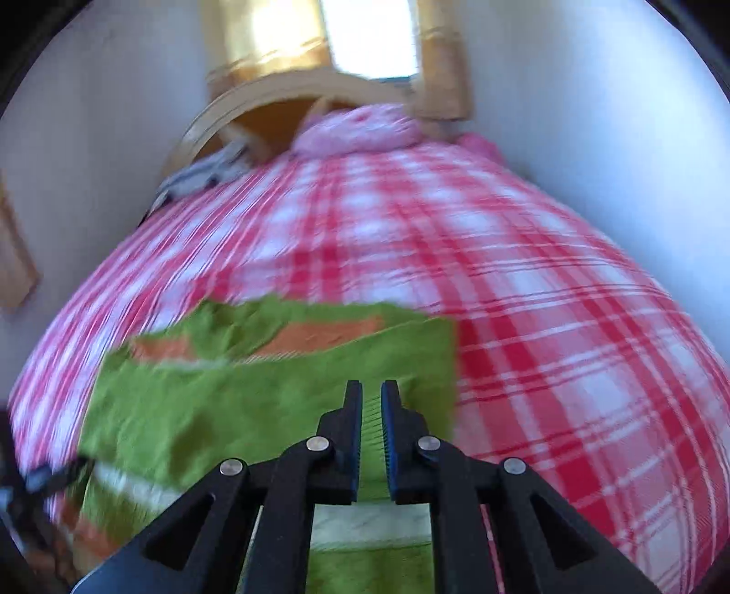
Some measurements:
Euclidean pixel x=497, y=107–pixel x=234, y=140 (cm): 161
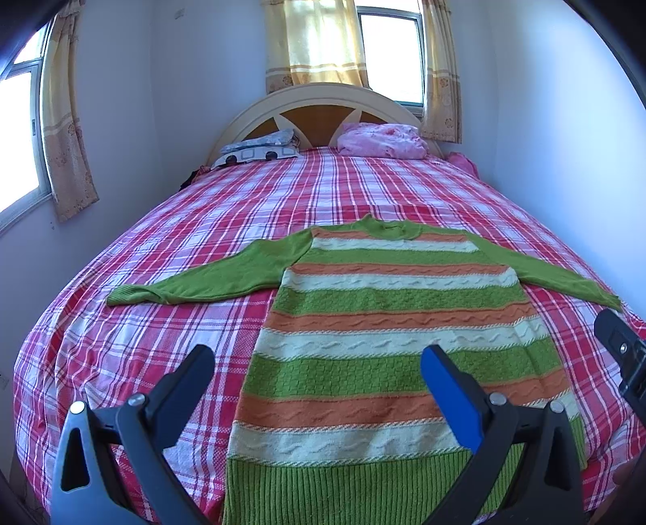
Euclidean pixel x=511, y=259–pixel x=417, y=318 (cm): 30
